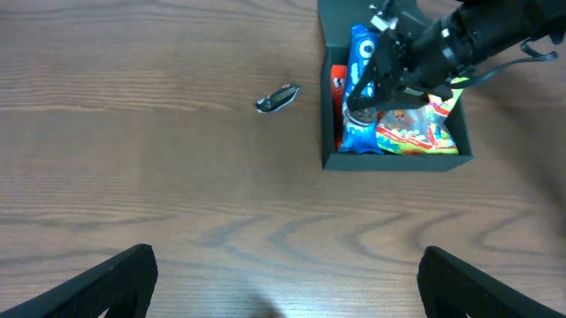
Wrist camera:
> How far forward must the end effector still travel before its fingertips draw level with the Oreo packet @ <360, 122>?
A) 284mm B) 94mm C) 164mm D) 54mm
A)
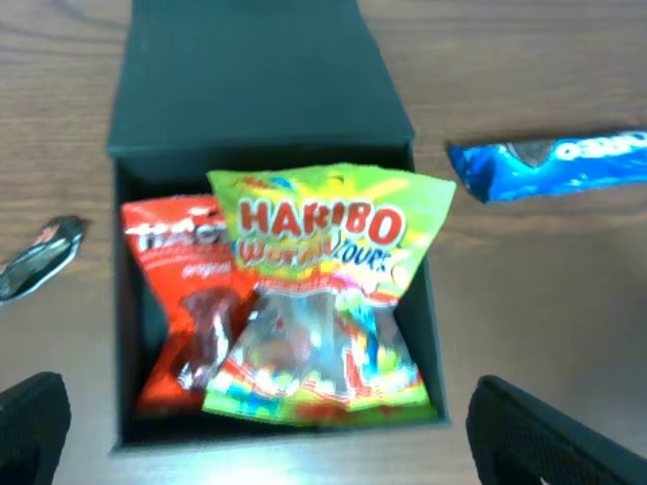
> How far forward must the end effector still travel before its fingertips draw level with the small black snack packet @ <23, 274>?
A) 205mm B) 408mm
A)
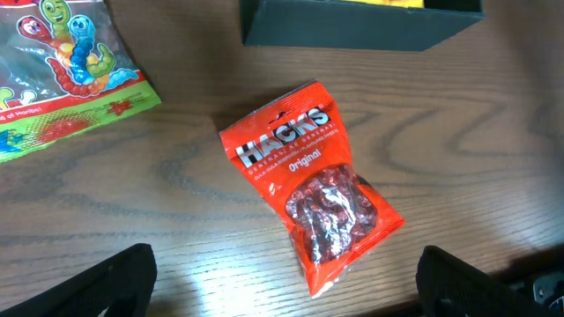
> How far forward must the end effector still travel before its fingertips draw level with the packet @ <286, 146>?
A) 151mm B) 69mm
A)
